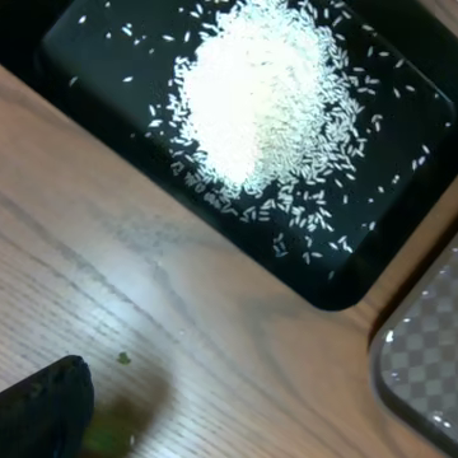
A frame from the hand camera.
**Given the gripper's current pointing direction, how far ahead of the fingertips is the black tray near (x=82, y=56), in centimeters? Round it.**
21

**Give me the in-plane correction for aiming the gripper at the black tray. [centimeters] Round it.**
left: 12, up: 6

